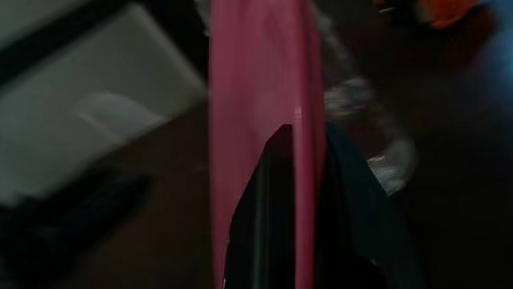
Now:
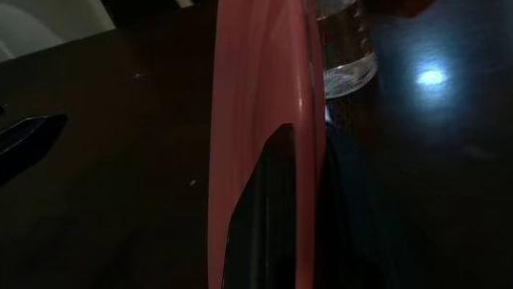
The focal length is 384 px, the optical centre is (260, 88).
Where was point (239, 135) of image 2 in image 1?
out of view
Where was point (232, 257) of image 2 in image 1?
on the gripper
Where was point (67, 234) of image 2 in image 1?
out of view
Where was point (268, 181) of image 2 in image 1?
on the gripper
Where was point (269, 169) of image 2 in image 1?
on the gripper
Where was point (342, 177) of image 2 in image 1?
on the gripper
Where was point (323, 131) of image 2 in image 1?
on the gripper
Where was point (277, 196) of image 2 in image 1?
on the gripper
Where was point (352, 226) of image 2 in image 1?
on the gripper
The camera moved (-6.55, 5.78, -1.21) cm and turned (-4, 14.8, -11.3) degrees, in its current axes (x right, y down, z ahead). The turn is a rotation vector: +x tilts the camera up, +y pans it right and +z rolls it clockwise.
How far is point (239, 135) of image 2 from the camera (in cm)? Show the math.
In image 1: out of view, so can't triangulate
Depth ~ 18.9 cm
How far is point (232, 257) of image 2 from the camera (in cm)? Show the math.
In image 1: it moves with the camera, so can't triangulate
Depth ~ 6.5 cm
